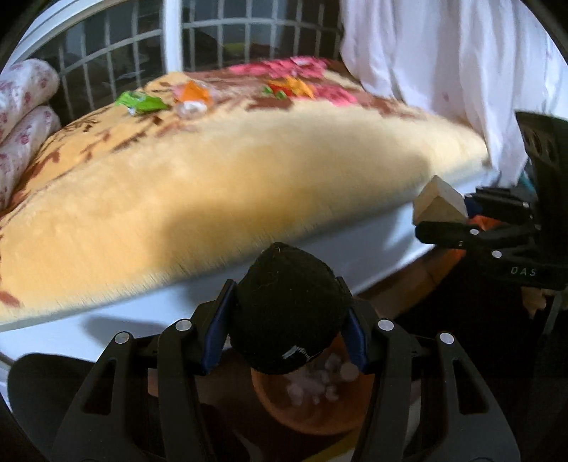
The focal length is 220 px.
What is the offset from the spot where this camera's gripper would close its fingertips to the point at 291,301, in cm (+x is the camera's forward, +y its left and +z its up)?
(-5.0, -0.2, 0.8)

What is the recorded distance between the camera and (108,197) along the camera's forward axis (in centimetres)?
13.5

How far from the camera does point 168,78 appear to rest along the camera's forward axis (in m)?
0.474

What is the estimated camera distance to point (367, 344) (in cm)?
6.8

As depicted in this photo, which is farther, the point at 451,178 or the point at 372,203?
the point at 451,178

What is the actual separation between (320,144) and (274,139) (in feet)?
0.141

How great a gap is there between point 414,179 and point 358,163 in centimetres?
8.3

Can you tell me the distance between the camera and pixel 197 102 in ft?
0.934

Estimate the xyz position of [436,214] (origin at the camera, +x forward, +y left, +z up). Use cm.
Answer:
(13.2, -11.0, 1.2)

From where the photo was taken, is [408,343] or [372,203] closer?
[408,343]

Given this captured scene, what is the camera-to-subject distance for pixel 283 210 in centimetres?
16.4

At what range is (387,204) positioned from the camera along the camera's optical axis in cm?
21.5

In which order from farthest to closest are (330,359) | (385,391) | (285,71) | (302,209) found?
(285,71)
(330,359)
(302,209)
(385,391)

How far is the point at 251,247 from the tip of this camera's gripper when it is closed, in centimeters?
4.6

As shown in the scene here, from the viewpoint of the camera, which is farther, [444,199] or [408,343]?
[444,199]

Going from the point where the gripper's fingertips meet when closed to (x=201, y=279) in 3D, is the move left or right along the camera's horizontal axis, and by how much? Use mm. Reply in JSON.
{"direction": "left", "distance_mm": 66}

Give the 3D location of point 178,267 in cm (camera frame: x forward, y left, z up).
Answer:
(14.1, 7.6, -2.6)

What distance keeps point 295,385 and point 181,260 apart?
43.1 cm

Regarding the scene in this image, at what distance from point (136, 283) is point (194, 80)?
0.648 m

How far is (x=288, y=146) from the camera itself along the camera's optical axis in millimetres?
186

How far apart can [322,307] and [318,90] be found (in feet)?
1.735

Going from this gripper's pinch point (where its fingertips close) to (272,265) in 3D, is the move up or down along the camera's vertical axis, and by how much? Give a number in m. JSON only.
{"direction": "up", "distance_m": 0.020}

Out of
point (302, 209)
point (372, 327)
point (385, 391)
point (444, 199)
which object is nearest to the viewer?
point (385, 391)

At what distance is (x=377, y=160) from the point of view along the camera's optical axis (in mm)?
199

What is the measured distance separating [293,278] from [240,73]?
714 mm

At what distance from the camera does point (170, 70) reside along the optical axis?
1.597 ft

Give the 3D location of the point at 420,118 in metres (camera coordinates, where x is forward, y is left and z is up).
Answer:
(0.403, -0.326, 0.273)
